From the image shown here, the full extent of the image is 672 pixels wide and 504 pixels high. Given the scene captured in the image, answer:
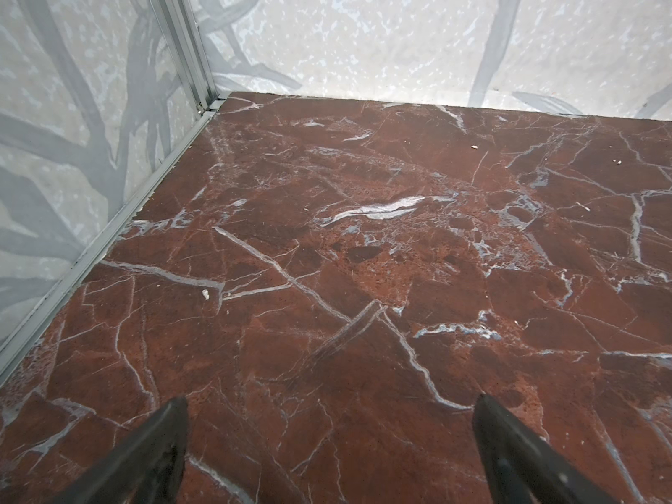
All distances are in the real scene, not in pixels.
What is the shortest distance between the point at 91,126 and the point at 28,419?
10.06 inches

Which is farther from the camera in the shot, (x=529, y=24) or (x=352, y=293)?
(x=529, y=24)

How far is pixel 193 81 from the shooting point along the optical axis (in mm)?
400

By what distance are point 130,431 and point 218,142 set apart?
0.27 meters

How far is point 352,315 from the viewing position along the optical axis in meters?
0.19

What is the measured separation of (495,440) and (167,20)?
0.49 m

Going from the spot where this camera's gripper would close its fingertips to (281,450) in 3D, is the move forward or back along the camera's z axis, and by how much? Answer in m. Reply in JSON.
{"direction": "forward", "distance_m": 0.054}

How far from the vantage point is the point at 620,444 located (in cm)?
15.0

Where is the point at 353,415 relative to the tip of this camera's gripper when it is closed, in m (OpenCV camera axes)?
(0.011, 0.035, 0.063)

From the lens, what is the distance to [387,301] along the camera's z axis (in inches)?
7.86

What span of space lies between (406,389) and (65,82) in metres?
0.38

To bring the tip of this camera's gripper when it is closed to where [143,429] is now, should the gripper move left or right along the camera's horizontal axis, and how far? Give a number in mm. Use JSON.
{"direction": "left", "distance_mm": 52}

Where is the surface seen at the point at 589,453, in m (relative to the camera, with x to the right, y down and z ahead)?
(0.131, 0.097, 0.148)

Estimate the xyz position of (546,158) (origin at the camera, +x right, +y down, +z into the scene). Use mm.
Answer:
(217, -91, 293)

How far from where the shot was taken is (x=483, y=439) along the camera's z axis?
9.0 centimetres

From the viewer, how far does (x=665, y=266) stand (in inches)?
8.44

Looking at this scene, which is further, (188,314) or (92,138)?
(92,138)

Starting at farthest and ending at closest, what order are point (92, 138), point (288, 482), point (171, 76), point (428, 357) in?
1. point (171, 76)
2. point (92, 138)
3. point (428, 357)
4. point (288, 482)

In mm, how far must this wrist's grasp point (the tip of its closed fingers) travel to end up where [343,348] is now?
86

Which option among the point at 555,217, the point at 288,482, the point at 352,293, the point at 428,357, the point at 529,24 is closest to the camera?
the point at 288,482

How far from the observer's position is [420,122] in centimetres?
33.5

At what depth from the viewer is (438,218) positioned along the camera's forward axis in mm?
246

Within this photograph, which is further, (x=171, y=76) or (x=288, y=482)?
(x=171, y=76)

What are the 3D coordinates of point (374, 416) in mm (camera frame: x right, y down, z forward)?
(21, 86, 159)

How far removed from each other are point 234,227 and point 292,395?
0.456 ft

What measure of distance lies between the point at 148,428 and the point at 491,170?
31.5 centimetres

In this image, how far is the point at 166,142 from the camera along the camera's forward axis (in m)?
0.39
